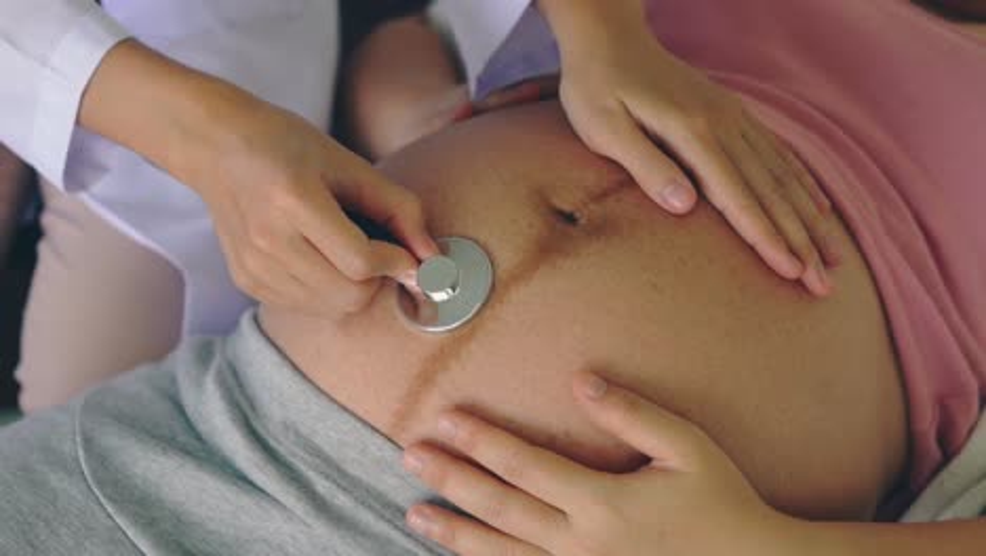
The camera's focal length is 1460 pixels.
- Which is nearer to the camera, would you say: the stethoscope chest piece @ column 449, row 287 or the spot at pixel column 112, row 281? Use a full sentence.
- Between the stethoscope chest piece @ column 449, row 287 and the spot at pixel column 112, row 281, the one more in the foreground is the stethoscope chest piece @ column 449, row 287.
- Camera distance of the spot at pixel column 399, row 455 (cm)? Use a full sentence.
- The range from the camera to the spot at pixel column 399, row 455 is 61.6 centimeters.
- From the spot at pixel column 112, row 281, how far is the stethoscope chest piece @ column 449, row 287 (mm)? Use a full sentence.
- From the spot at pixel column 112, row 281 to the stethoscope chest piece @ column 449, row 287 it is 274 millimeters.
